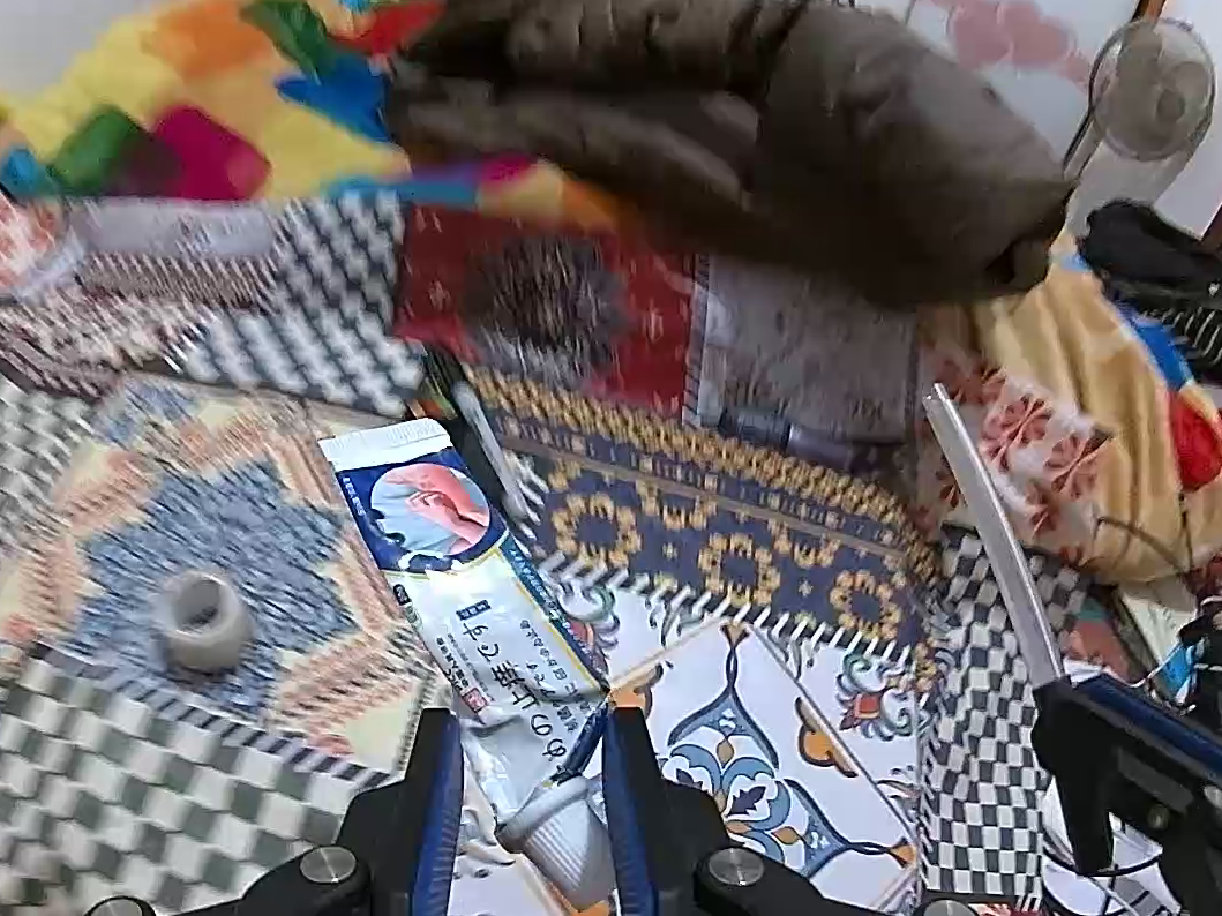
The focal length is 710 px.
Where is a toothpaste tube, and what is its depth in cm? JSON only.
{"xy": [466, 584], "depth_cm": 13.0}
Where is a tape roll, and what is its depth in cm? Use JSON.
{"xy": [203, 625], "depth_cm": 25.8}
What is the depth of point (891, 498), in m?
0.385
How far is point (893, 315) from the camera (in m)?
0.422
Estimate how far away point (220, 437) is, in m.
0.335
